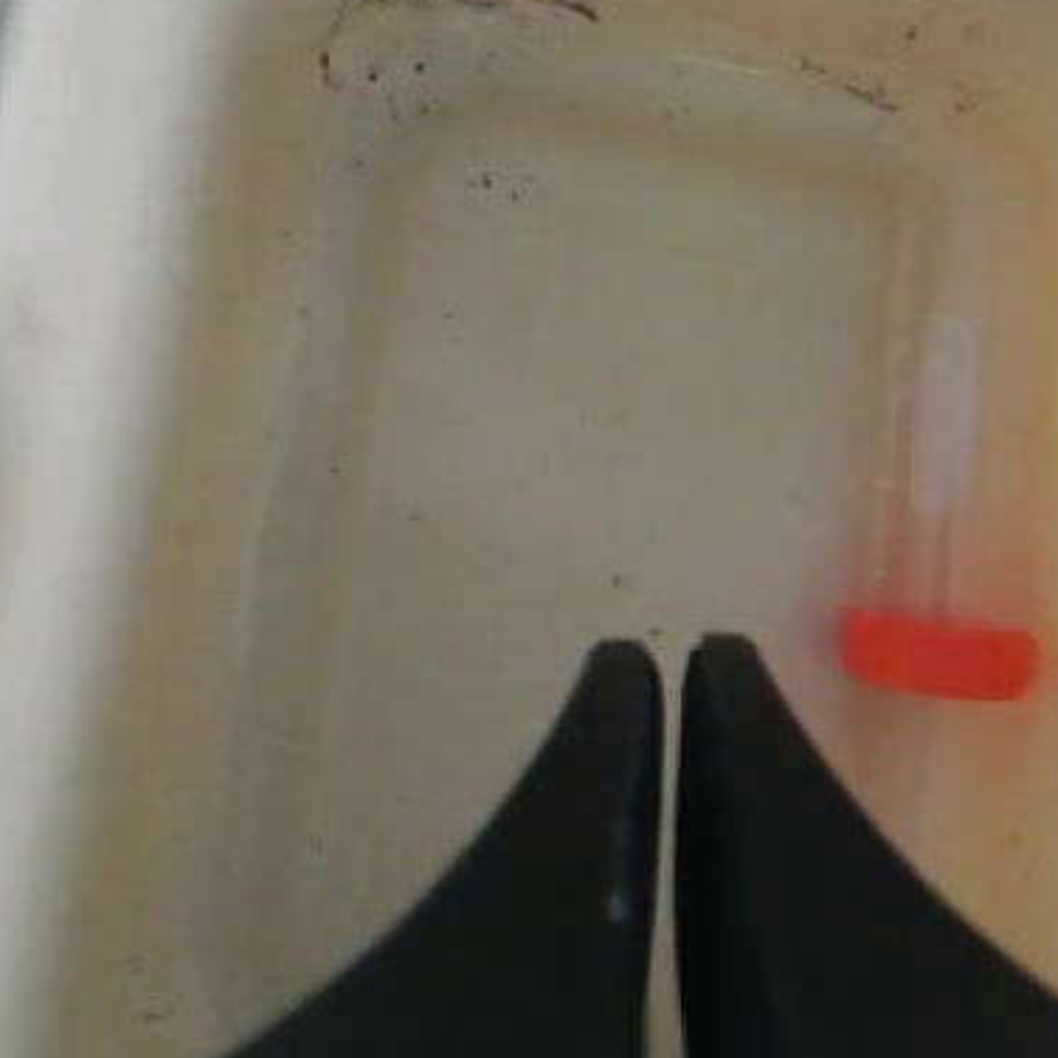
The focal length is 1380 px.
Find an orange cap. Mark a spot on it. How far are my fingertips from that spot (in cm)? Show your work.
Where the fingertips would meet: at (677, 739), depth ≈ 12.0 cm
Orange cap: at (941, 651), depth ≈ 25.4 cm
Ahead = object depth − fingertip depth = 25.4 − 12.0 = 13.4 cm
Right of the fingertips ≈ 4.8 cm
Down from the fingertips ≈ 1.9 cm
Total distance = √(ahead² + right² + down²) = √(13.4² + 4.8² + 1.9²) = 14.4 cm
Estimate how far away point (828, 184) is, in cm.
27.9
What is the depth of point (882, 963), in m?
0.071
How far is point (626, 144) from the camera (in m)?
0.270
